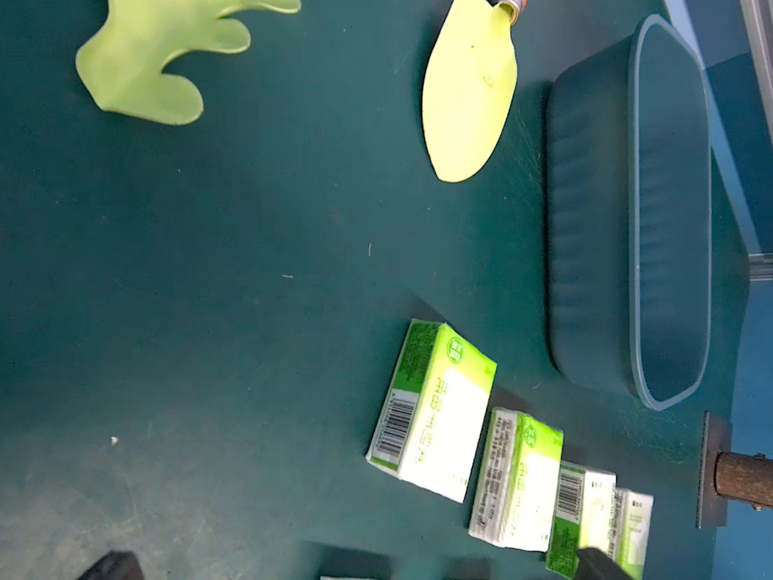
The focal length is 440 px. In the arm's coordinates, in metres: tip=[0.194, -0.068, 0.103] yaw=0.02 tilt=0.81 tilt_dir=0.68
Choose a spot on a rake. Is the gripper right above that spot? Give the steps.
Rake: pixel (149, 30)
Where the gripper would land: (198, 441)
Error right in the picture: about -0.018 m
Error up in the picture: about 0.134 m
Picture right, in the arm's axes = (cos(yaw), sin(yaw)) = (cos(0.02), sin(0.02)) = (1.000, 0.020)
Picture up, in the arm's axes = (-sin(yaw), cos(yaw)) = (-0.020, 1.000)
Move = error right * picture right + error up * picture up = -0.018 * (1.000, 0.020) + 0.134 * (-0.020, 1.000) = (-0.021, 0.134) m
Goal = tip + move = (0.194, -0.068) + (-0.021, 0.134) = (0.173, 0.066) m
Length of the move = sqrt((-0.021)^2 + 0.134^2) = 0.136 m
Lined up (within 0.02 m)? 0.136 >= 0.02, so no
